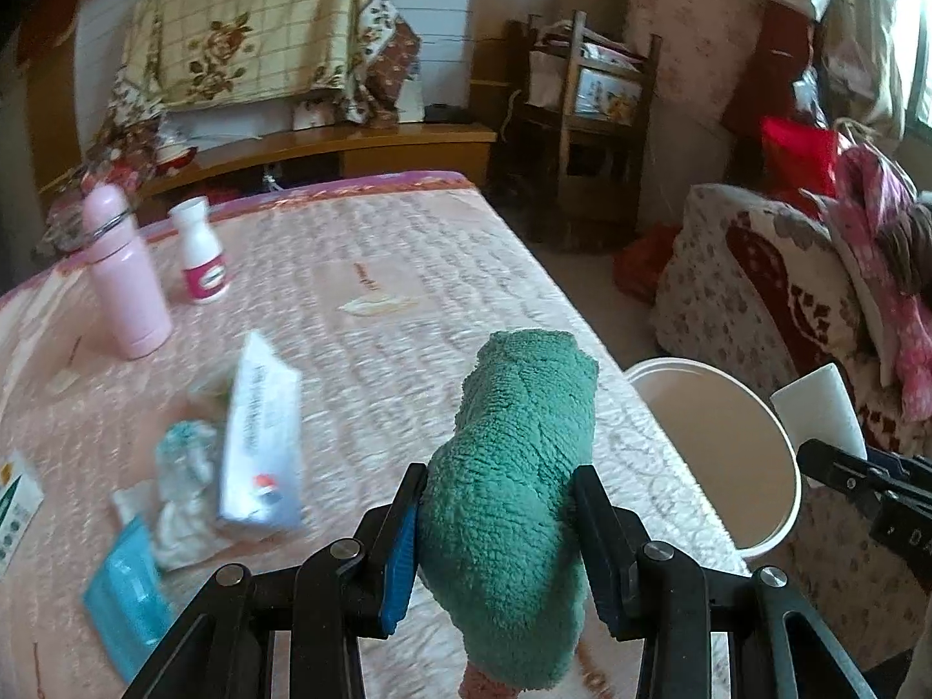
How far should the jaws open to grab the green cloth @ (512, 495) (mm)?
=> 38 millimeters
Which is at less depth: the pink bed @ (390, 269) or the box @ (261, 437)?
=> The box
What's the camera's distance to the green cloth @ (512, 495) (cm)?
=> 9.7 centimeters
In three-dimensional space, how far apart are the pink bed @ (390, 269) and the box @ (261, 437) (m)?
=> 0.254 meters
